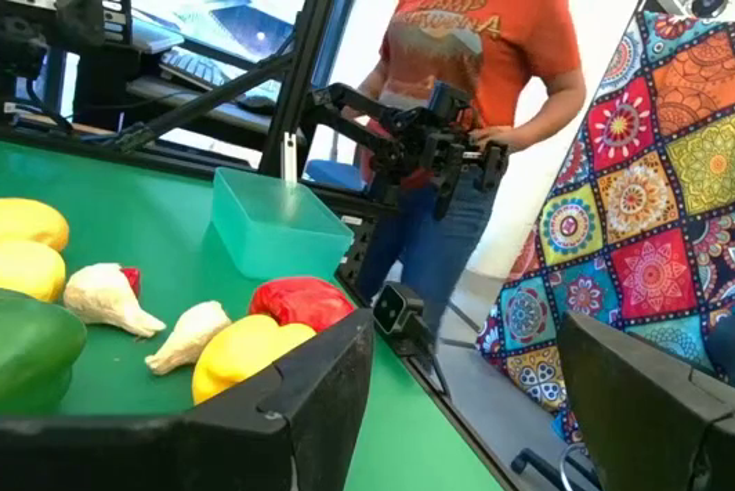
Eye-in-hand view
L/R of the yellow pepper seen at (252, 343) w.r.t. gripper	left
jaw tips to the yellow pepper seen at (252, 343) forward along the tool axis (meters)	0.157
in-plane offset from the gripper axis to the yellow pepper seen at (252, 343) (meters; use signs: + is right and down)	-0.125, 0.099
